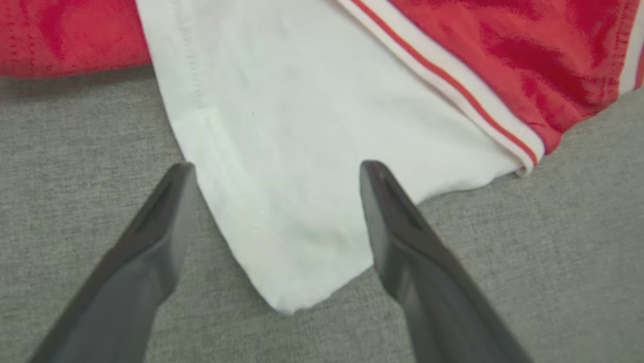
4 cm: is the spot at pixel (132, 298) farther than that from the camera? Yep
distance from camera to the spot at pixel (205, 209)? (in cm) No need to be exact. Roughly 14 cm
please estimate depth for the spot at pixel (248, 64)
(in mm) Roughly 148 mm
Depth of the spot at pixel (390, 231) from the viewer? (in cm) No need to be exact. Roughly 9 cm
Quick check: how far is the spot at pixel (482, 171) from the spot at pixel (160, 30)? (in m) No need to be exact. Roughly 0.14 m
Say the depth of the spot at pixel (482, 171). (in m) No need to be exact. Roughly 0.18 m
